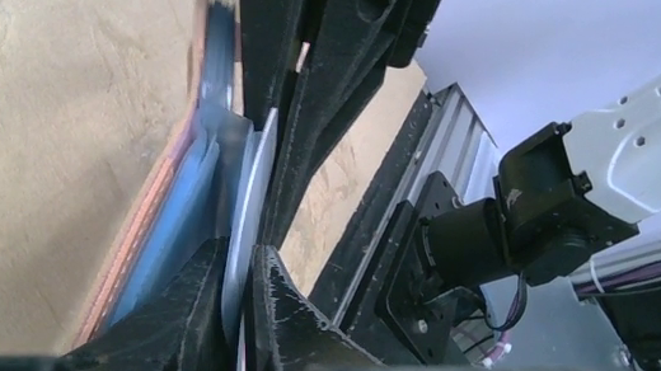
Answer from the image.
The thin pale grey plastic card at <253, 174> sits 23 mm from the gripper's fingertips.
